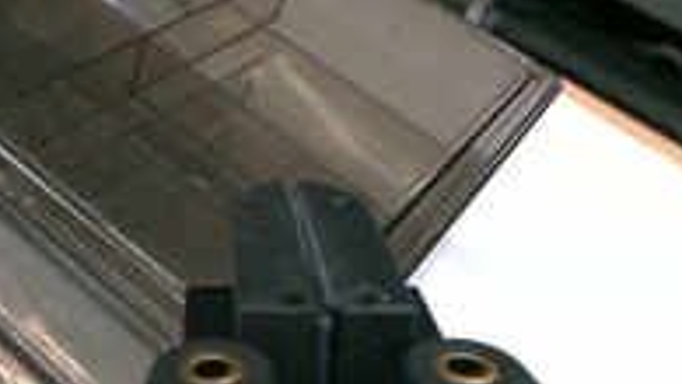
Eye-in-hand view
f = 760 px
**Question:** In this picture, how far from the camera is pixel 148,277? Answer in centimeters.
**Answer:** approximately 8.5 cm

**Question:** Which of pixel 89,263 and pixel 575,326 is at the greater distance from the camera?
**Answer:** pixel 575,326

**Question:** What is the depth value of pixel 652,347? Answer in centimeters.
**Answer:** approximately 29.7 cm

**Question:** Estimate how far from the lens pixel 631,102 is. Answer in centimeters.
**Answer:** approximately 186.2 cm

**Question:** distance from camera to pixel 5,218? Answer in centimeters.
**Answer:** approximately 9.9 cm

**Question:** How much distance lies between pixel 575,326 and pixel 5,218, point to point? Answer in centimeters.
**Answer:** approximately 23.5 cm

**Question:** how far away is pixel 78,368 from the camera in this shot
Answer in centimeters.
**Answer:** approximately 10.9 cm

